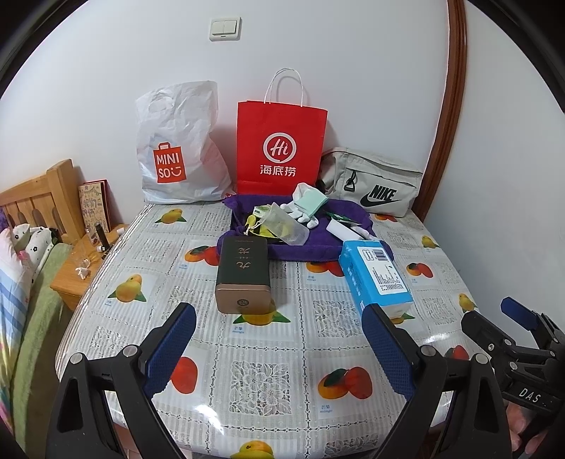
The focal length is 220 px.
Q1. Would you say the red paper bag seen at (281,148) lies more than 1000mm from where the camera is?
(A) Yes (B) No
A1. (B) No

Q2. Find out if the white Miniso bag seen at (176,151) is farther than 900mm from the camera
(A) Yes (B) No
A2. (B) No

Q3. Of point (390,102) and the desk seen at (268,374), which one is farther from the camera?
(A) point (390,102) (B) the desk seen at (268,374)
A3. (A) point (390,102)

Q4. Which has more distance from the camera: point (308,109) or point (153,324)?
(A) point (308,109) (B) point (153,324)
A4. (A) point (308,109)

Q5. What's the range from the camera to point (207,304)?
(A) 159mm (B) 702mm (C) 334mm (D) 75mm
A5. (C) 334mm

Q6. Does the camera see point (190,183) from a shorter distance than point (216,414)?
(A) Yes (B) No
A6. (B) No

Q7. Looking at this photo, what's the depth of point (304,109)?
(A) 462mm (B) 299mm
A7. (A) 462mm

Q8. Distance of point (190,183) relative to the white Miniso bag seen at (176,151)?
(A) 133mm (B) 92mm (C) 63mm (D) 44mm
A8. (B) 92mm

